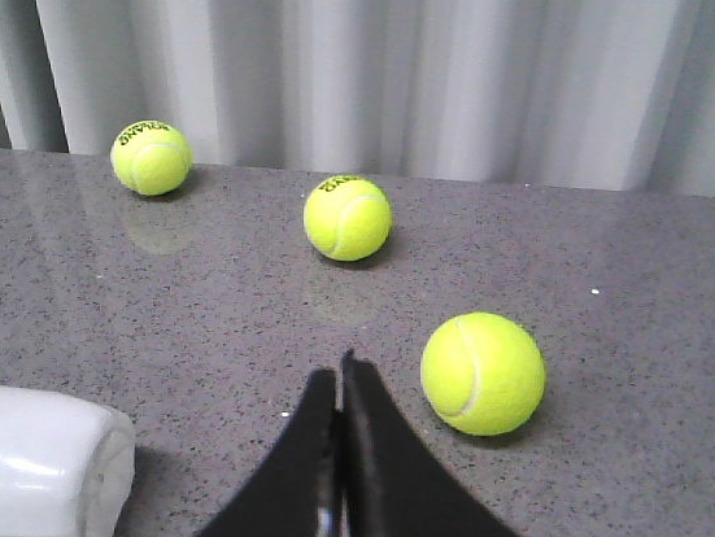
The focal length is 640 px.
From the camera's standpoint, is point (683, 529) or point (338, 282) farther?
point (338, 282)

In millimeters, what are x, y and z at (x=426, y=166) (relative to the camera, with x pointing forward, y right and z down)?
(658, 71, -105)

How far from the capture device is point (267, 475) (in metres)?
0.080

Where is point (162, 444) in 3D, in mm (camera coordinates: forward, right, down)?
(354, -107, 96)

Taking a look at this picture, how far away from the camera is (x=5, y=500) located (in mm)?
260

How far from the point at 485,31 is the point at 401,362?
0.315m

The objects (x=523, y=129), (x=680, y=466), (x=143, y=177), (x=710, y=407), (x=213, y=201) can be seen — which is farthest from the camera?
(x=523, y=129)

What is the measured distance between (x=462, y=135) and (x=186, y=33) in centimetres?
27.5

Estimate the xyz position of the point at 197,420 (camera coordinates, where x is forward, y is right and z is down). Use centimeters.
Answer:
(36.8, -9.1, 8.7)

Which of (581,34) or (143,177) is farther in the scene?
(581,34)

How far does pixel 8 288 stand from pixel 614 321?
17.13 inches

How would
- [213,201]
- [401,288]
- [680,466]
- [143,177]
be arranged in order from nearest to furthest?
[680,466] → [401,288] → [143,177] → [213,201]

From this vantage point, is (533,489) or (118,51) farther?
(118,51)

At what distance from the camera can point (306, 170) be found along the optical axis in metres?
0.662

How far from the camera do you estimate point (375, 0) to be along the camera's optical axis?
559 millimetres

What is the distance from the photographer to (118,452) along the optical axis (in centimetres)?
30.0

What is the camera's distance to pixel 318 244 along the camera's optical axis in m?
0.483

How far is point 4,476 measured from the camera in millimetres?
261

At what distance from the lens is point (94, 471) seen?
275 mm

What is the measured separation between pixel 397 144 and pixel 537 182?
0.151 m

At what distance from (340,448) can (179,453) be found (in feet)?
0.940

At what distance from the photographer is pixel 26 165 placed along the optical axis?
62.3cm

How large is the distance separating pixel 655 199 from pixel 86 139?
1.843 ft
